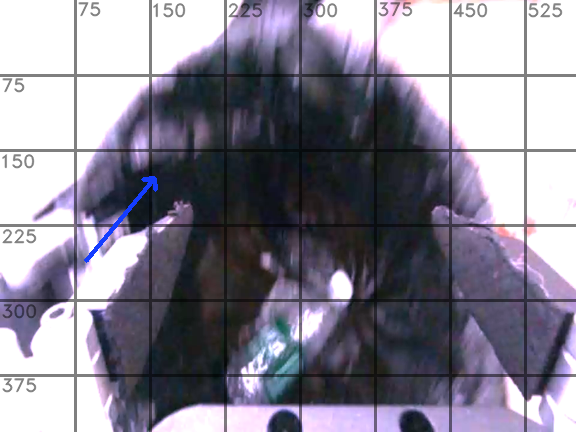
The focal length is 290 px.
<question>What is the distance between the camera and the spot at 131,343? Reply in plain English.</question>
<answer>The camera sees the spot at 131,343 at a depth of 7.9 cm.</answer>
